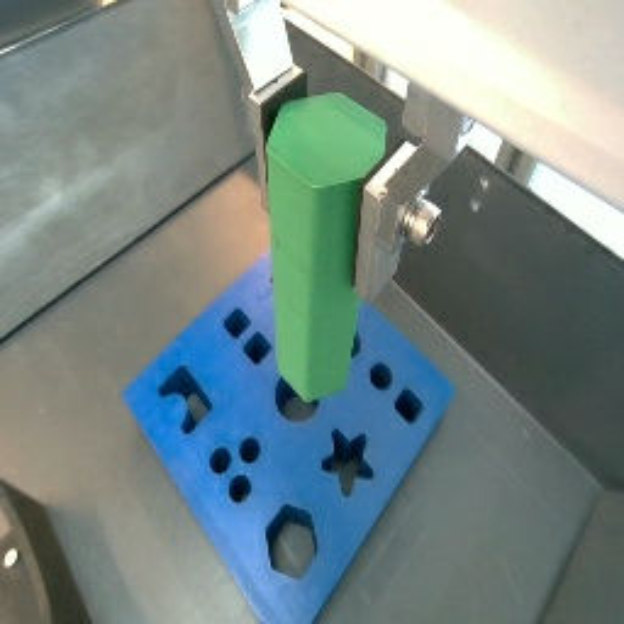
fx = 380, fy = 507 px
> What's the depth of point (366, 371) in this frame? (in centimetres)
37.4 cm.
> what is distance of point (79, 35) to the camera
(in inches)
14.9 in.
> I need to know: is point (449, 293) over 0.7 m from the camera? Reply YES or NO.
NO.
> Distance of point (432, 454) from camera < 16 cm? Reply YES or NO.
NO.
